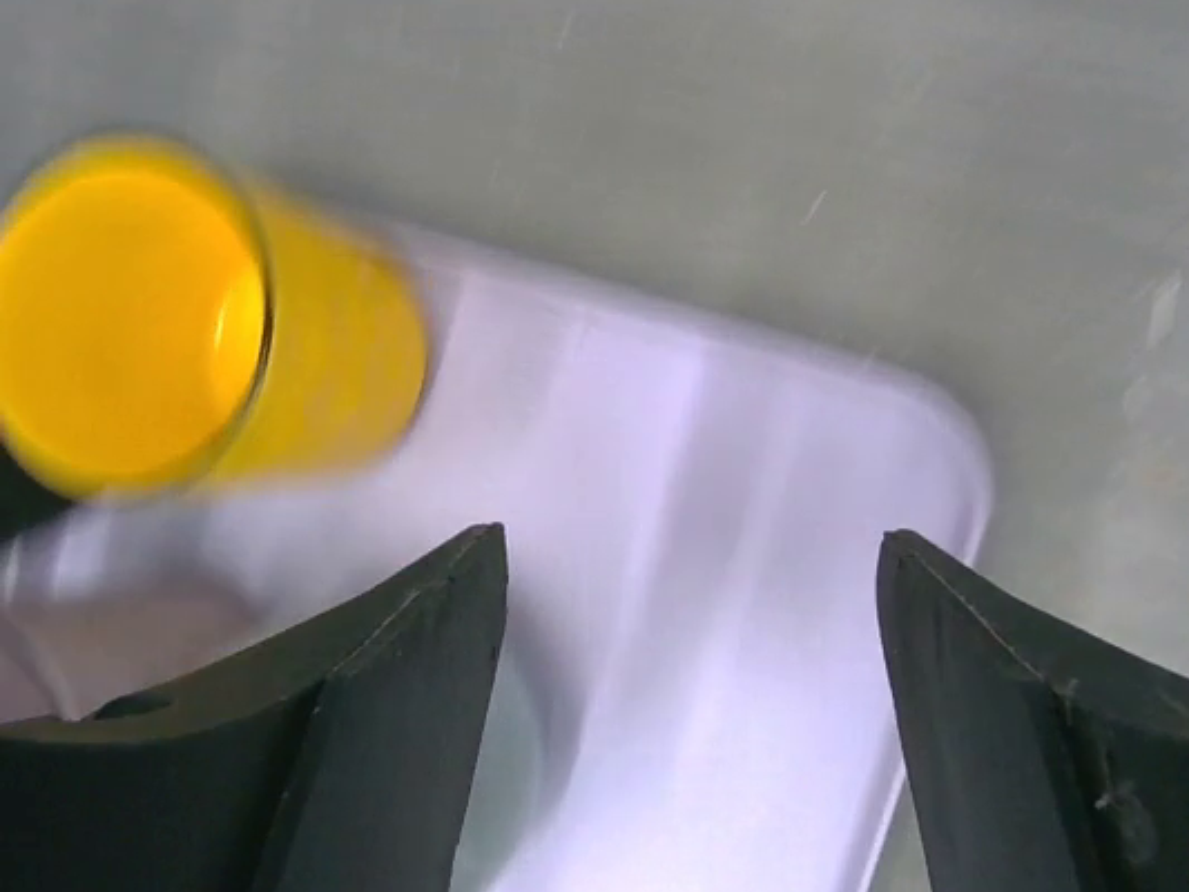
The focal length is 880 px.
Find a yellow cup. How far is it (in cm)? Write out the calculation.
Pixel: (126, 326)
Edges: (214, 168), (214, 485)
Apparent size = 485 - 168 = 317 px
Physical size ~ 7.7 cm
Depth = focal length * physical size / apparent size = 880 * 7.7 / 317 = 21.4 cm
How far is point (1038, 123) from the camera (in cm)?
25.8
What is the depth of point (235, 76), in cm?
30.7
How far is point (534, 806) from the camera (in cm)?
27.9
